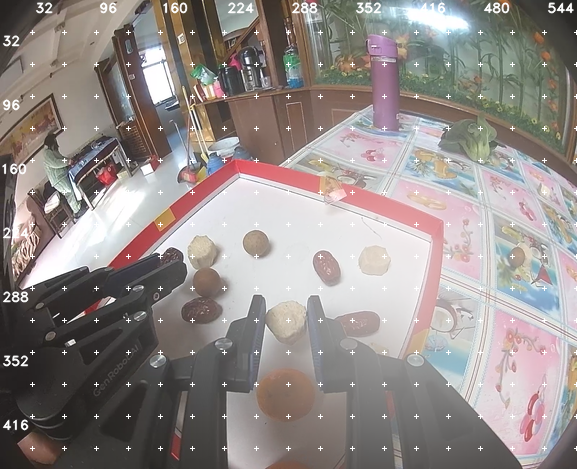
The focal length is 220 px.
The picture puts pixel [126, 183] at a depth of 2629 mm.
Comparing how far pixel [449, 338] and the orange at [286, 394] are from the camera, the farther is pixel [449, 338].
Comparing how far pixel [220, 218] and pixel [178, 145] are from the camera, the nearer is pixel [220, 218].
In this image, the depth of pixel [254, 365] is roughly 75 mm.
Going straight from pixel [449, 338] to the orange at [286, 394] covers 127 mm.
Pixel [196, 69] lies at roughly 1265 mm from the camera.
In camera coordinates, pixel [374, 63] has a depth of 317 mm.
